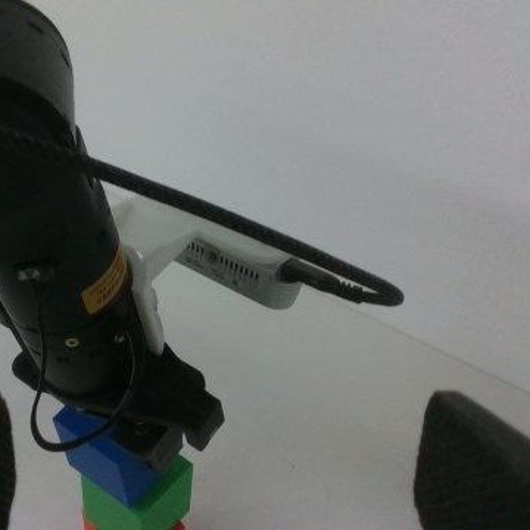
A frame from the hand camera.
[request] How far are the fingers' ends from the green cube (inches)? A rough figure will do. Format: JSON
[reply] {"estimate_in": 12}
